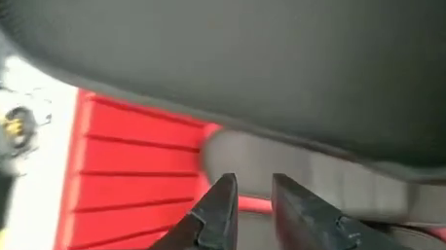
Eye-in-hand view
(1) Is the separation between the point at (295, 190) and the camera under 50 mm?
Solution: no
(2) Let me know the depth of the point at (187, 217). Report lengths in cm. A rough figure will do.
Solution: Estimated at 7 cm.
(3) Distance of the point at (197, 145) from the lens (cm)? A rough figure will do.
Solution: It's roughly 41 cm from the lens.
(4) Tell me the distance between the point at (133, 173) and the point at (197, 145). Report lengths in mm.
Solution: I'd say 110 mm.
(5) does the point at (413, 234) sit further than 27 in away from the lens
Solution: no
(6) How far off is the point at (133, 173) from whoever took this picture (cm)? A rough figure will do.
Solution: It's about 32 cm away.
